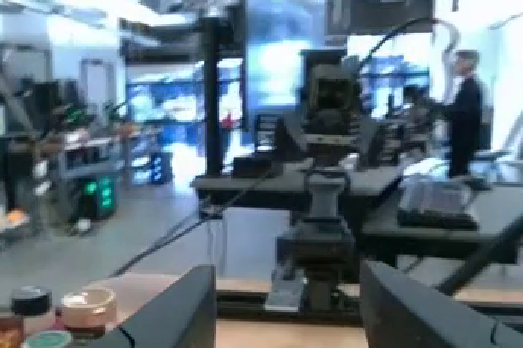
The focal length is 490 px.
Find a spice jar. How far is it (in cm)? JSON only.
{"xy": [90, 303], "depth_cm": 53.7}
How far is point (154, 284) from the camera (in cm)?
75.2
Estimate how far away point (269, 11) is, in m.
1.154
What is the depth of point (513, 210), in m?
1.103
